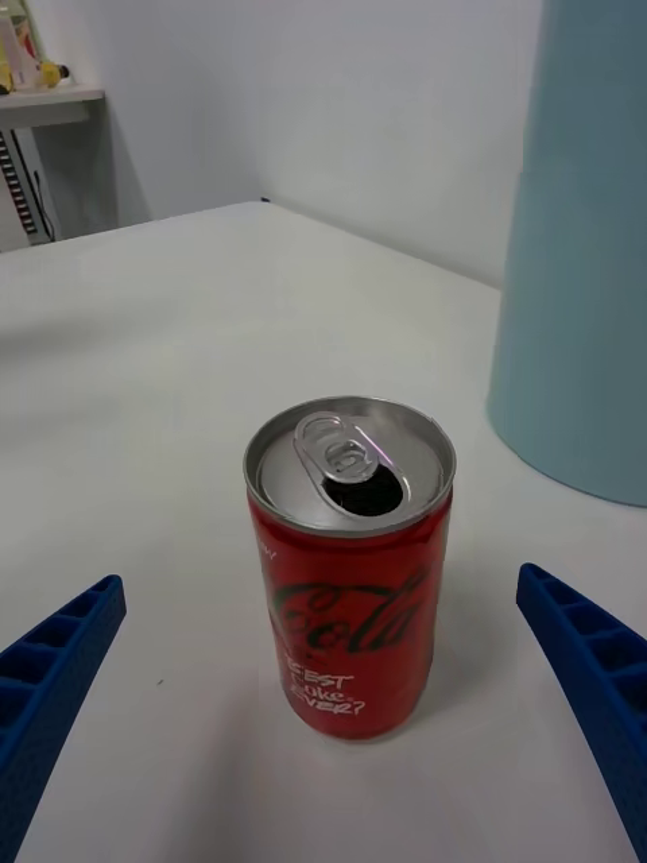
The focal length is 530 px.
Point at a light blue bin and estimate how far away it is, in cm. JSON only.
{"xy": [580, 243], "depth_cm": 20.9}
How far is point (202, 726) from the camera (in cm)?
18.2
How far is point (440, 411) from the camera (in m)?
0.325
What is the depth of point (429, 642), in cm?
16.1
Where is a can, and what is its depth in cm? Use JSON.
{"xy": [351, 567], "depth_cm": 11.9}
